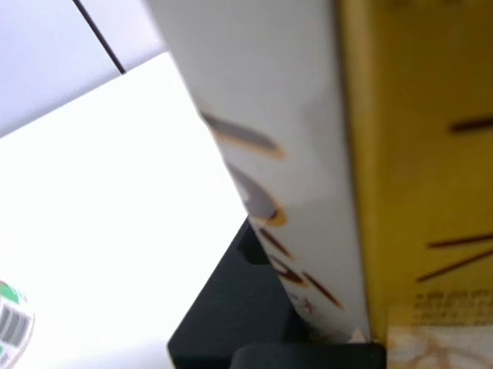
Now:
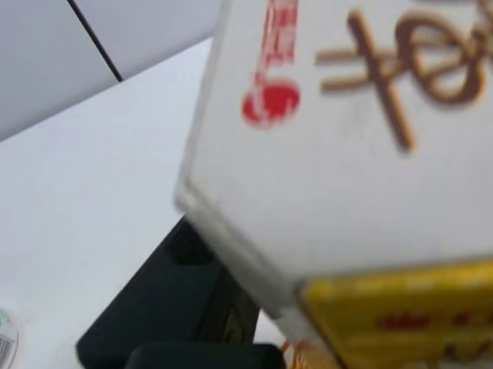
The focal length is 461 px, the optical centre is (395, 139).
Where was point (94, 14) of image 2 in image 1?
[94, 8]
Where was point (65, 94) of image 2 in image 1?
[69, 86]
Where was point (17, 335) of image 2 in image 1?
[33, 313]
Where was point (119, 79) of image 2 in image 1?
[120, 71]
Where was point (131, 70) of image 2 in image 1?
[129, 63]
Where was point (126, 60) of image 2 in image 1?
[124, 50]
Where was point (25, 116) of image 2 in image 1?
[31, 107]
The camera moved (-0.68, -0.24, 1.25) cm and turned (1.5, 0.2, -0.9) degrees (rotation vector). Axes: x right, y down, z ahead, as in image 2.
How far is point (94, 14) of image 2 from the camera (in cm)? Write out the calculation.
Match in image 1: (94, 8)
Lens distortion: small
With the camera's turn undone = (94, 8) rotated by (-1.5, -0.2, 0.9) degrees = (96, 16)
Shift in x = 96 - 94 = 2 px, too small to triangulate
Depth by eye ≈ 33.7 cm
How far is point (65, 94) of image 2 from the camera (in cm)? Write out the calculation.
Match in image 1: (69, 86)
Lens distortion: too large to triangulate
Depth by eye ≈ 35.4 cm
